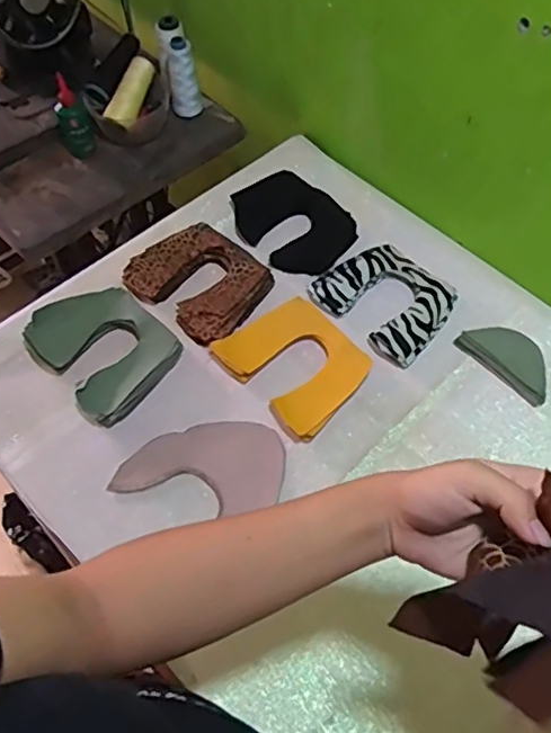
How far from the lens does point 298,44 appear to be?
87.3 cm

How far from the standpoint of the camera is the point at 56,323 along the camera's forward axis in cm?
73.0

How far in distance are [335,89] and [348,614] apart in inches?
27.08

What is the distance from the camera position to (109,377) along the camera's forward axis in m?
0.709

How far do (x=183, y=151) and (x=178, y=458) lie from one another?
511mm

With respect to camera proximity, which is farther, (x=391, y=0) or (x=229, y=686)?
(x=391, y=0)

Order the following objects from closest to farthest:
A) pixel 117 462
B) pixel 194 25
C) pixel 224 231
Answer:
pixel 117 462
pixel 224 231
pixel 194 25

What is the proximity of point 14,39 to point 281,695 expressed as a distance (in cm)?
90.4

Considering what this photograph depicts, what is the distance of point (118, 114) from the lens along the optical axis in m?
0.935

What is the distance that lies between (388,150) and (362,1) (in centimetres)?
18.6

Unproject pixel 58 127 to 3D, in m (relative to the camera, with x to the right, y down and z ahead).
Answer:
(-0.326, -0.359, 0.962)

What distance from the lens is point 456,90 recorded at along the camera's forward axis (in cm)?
70.7

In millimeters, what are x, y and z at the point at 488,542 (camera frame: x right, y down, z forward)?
(116, 96, 340)

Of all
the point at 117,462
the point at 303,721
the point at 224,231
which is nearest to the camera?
the point at 303,721

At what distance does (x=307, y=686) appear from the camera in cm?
56.0

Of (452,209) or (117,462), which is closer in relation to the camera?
(117,462)

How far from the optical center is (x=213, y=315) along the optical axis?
0.758 m

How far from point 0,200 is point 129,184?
177mm

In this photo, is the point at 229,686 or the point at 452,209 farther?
the point at 452,209

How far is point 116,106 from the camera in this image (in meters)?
0.928

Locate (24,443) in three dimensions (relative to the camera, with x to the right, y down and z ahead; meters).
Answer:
(-0.276, 0.084, 0.704)

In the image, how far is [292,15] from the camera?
2.773 ft

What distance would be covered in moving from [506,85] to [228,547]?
1.825ft
